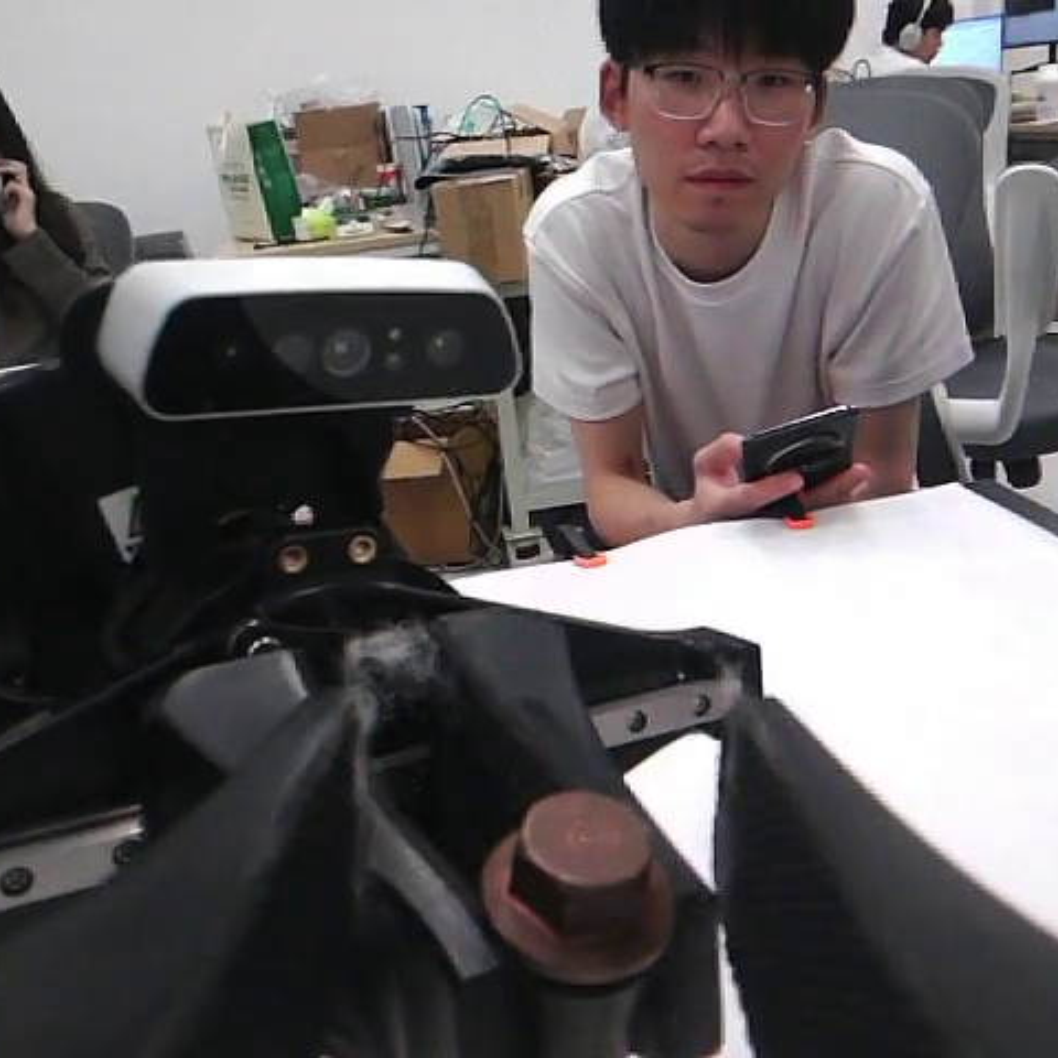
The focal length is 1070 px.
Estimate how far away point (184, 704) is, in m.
0.150
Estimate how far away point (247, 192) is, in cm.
239.7
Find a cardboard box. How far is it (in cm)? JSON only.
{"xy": [342, 144], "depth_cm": 285.1}
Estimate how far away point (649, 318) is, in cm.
95.7
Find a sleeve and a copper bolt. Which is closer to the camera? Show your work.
Sleeve: at (900, 340), depth: about 93.4 cm
Copper bolt: at (576, 893), depth: about 10.6 cm
Comparison: 10.6 < 93.4
Answer: copper bolt
